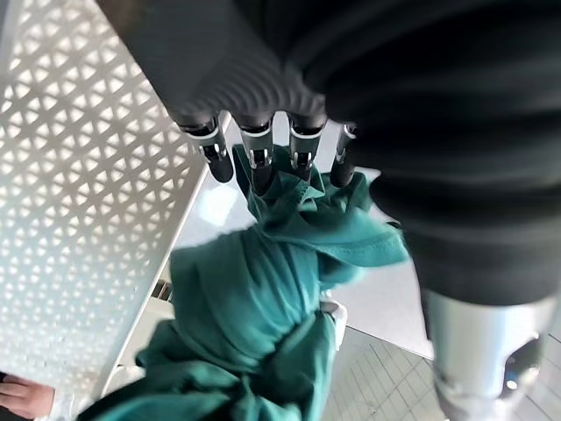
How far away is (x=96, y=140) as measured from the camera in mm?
207

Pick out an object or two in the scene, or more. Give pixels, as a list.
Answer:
- garment (255,324)

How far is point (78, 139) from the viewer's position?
0.205 meters

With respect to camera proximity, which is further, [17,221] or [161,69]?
[17,221]

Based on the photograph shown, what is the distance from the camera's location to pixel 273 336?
7.05 inches

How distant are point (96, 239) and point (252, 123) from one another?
0.208 m

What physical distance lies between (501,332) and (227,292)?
0.139 metres

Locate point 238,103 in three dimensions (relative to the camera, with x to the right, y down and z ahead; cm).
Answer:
(-1.4, -3.8, 8.2)

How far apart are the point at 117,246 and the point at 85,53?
0.494ft

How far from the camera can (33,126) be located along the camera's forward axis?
0.197 meters

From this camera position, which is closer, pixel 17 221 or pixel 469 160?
pixel 469 160

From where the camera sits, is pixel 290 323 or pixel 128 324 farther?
pixel 128 324

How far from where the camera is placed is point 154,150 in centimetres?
21.6

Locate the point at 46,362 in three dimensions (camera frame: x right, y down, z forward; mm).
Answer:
(-266, 149, 304)

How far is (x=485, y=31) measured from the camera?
0.038 m

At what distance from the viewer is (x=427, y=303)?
76mm

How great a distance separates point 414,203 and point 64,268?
30.2 cm

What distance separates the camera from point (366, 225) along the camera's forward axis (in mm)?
150
